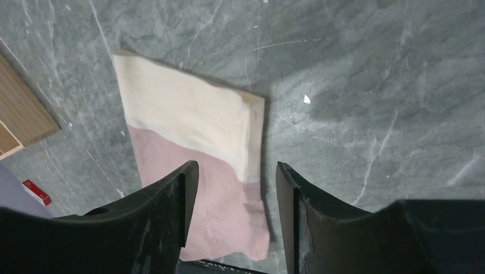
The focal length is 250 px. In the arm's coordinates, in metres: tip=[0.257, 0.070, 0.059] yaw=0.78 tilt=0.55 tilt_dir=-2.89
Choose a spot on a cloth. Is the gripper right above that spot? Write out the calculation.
Cloth: pixel (194, 119)
Going straight down, the gripper lands at: (271, 127)
Error right in the picture ≈ -0.068 m
Error up in the picture ≈ -0.009 m (measured parallel to the ground, though from here the point appears above the landing spot)
Picture right, in the arm's axes = (cos(yaw), sin(yaw)) = (cos(0.78), sin(0.78)) = (0.711, 0.703)
Picture up, in the arm's axes = (-sin(yaw), cos(yaw)) = (-0.703, 0.711)
Move = error right × picture right + error up × picture up = -0.068 × (0.711, 0.703) + (-0.009) × (-0.703, 0.711) = (-0.042, -0.054) m
Target = tip + move = (0.257, 0.070) + (-0.042, -0.054) = (0.215, 0.016) m
Length of the move = √((-0.042)² + (-0.054)²) = 0.068 m
Lined up (within 0.02 m)? 0.068 ≥ 0.02, so no
